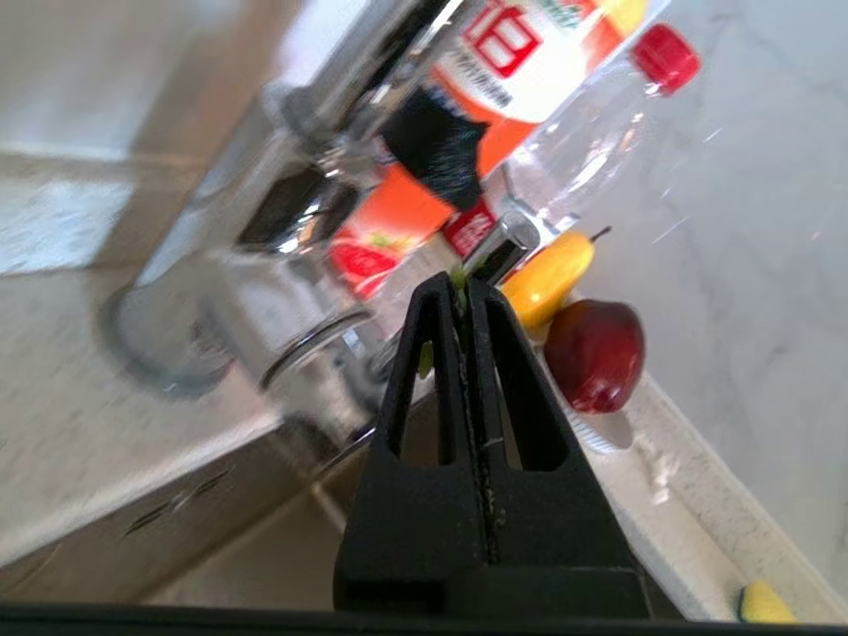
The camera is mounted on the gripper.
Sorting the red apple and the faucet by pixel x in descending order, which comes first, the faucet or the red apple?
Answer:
the red apple
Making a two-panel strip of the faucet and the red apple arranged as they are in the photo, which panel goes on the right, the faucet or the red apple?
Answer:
the red apple
